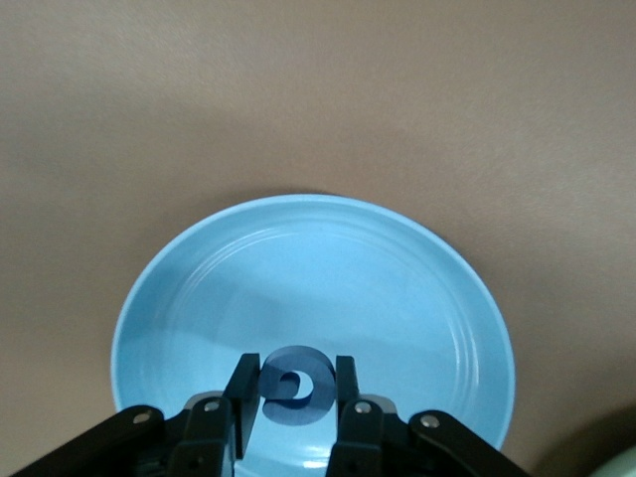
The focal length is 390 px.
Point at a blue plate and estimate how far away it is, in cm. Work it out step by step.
Pixel: (336, 275)
Edges: (128, 295), (506, 330)
Span in the image = √((506 - 128)² + (330 - 295)²) = 380 px
Physical span ≈ 17.5 cm
Distance = focal length × physical span / span in the image = 390 × 17.5 / 380 = 18.0 cm
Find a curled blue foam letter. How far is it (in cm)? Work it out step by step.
Pixel: (279, 383)
Edges: (297, 346), (297, 424)
Span in the image = 424 - 346 = 78 px
Physical span ≈ 3.2 cm
Distance = focal length × physical span / span in the image = 390 × 3.2 / 78 = 16.0 cm
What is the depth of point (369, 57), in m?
0.18
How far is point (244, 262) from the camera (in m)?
0.20
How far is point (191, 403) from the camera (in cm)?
13.0
